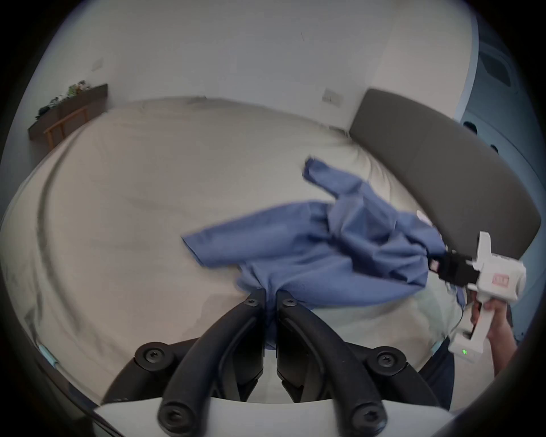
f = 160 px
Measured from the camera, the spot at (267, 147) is 0.480 meters away.
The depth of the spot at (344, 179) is 0.410 meters.
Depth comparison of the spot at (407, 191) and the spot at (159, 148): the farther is the spot at (407, 191).
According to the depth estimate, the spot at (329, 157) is 0.582 meters from the camera.
